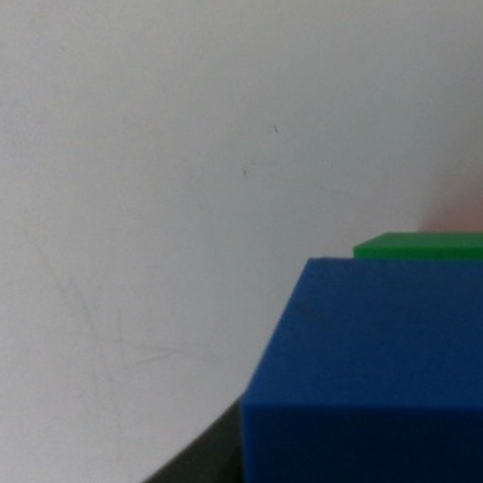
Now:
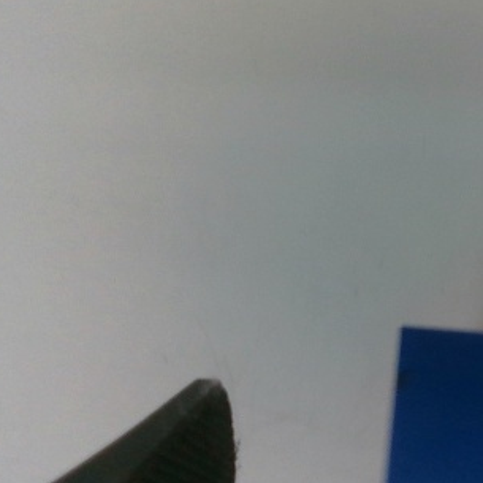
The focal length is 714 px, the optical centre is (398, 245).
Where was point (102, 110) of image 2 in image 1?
out of view
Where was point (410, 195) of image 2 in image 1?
[310, 0]
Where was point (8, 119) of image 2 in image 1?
out of view
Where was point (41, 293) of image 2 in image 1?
out of view
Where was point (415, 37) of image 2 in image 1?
out of view
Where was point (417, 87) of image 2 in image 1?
out of view
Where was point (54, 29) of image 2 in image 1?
out of view
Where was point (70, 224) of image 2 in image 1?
out of view
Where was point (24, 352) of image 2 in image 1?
out of view
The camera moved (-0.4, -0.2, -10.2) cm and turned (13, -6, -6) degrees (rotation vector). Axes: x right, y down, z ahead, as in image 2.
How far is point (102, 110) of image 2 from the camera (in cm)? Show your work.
Match in image 1: out of view, so can't triangulate
Estimated depth ≈ 41.1 cm
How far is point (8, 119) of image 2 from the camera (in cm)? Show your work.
Match in image 1: out of view, so can't triangulate
Estimated depth ≈ 42.0 cm
